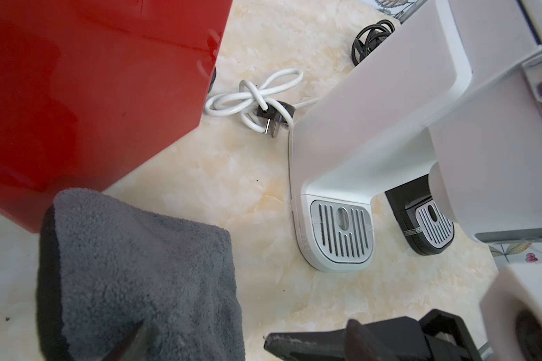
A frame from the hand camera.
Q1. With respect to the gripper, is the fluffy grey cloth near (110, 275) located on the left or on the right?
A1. left

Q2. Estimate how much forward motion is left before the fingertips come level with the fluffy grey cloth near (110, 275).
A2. around 0.014 meters

